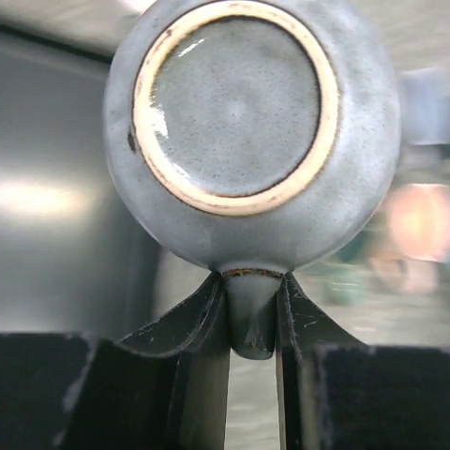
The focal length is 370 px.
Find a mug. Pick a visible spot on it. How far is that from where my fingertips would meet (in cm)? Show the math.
Where the fingertips would meet: pixel (256, 271), depth ~ 14.9 cm
Mug: pixel (252, 112), depth ~ 9.8 cm
Forward = object depth - fingertip depth = 9.8 - 14.9 = -5.1 cm
Right of the fingertips ~ 0.1 cm
Down from the fingertips ~ -4.9 cm
Straight-line distance = sqrt(forward**2 + right**2 + down**2) = sqrt((-5.1)**2 + 0.1**2 + (-4.9)**2) = 7.1 cm
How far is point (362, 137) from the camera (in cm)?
10.0
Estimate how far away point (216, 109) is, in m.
0.098
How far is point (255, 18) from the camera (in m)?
0.095
